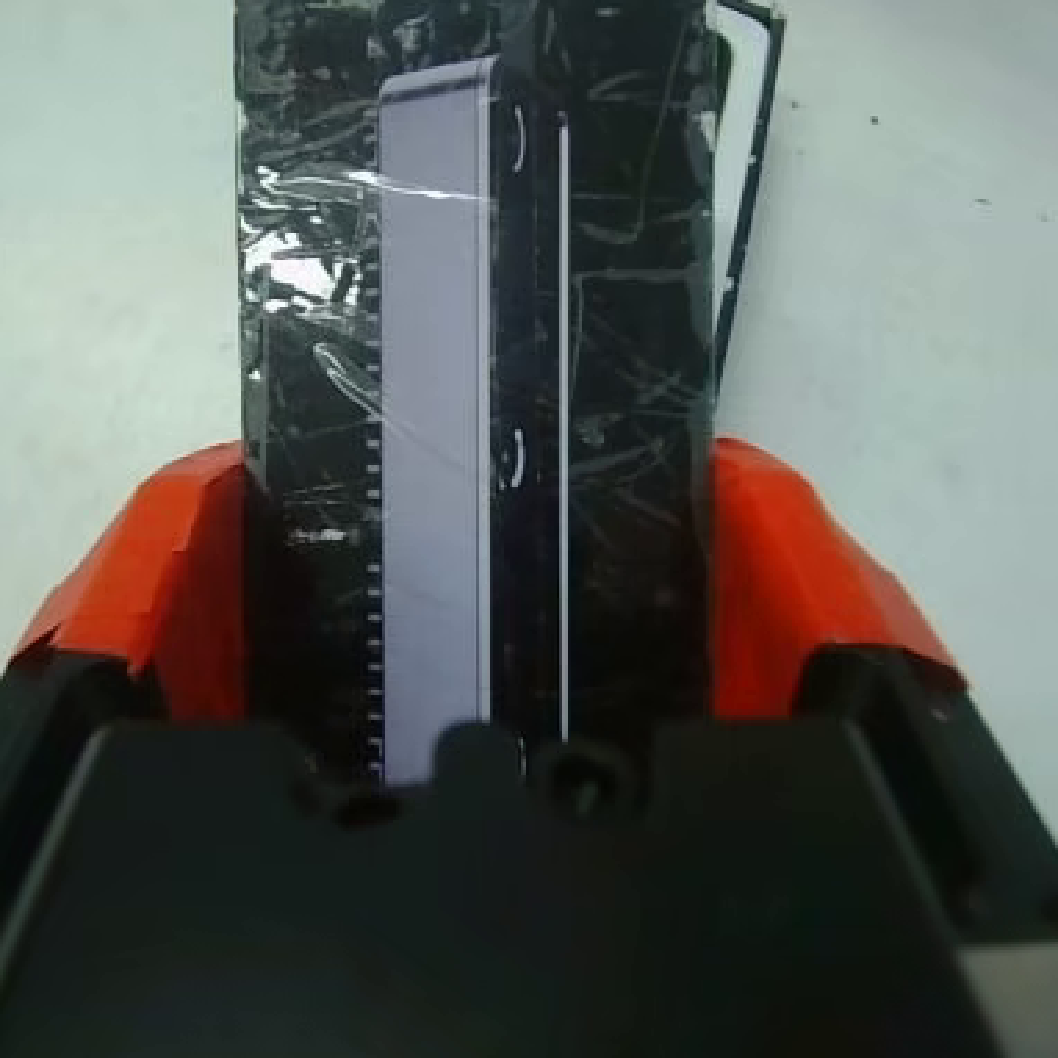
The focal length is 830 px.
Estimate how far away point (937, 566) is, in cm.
15.3
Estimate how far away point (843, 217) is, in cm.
18.8
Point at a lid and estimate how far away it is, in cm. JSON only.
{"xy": [480, 372], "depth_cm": 10.7}
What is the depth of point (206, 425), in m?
0.151
